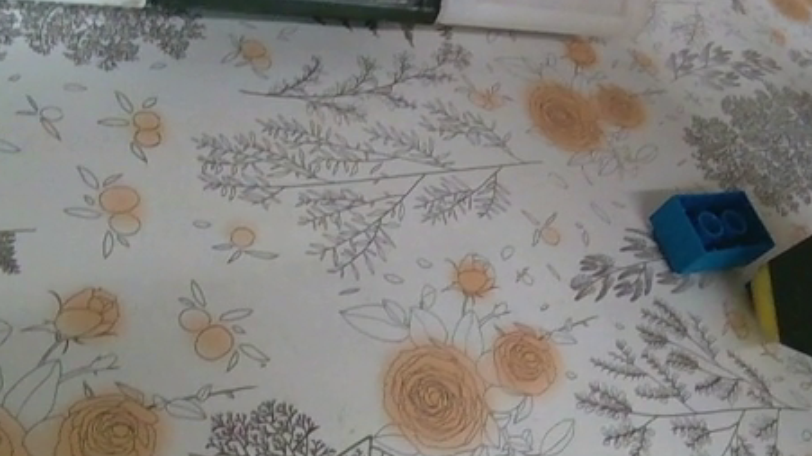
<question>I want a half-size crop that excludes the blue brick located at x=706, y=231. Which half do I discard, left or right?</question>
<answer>Right</answer>
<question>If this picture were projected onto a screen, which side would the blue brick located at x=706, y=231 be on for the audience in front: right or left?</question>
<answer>Right</answer>
